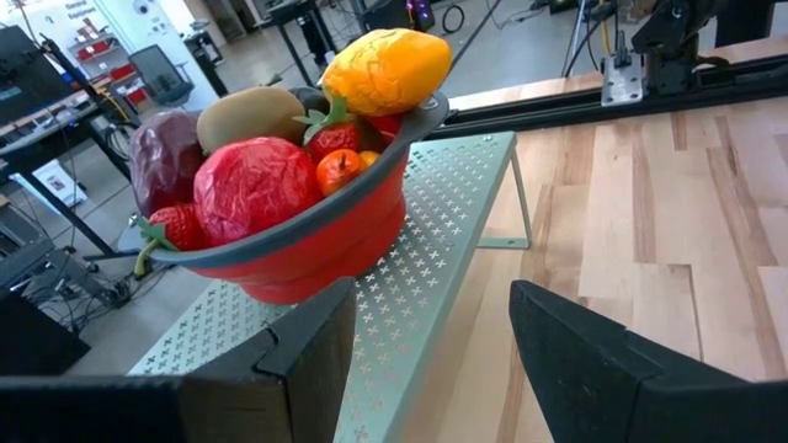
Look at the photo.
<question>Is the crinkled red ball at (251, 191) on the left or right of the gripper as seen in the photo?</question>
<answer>left</answer>
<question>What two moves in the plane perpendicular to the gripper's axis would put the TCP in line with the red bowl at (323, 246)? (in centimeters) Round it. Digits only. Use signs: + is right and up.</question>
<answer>[-5, -3]</answer>
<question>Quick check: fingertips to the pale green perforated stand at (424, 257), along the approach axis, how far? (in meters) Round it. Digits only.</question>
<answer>0.15</answer>
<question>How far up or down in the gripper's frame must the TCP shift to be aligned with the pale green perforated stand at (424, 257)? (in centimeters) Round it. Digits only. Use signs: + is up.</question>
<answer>-6</answer>
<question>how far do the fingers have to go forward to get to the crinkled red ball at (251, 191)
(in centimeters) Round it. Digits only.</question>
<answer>11</answer>
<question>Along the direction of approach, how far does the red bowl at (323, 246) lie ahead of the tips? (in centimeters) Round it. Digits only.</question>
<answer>11</answer>
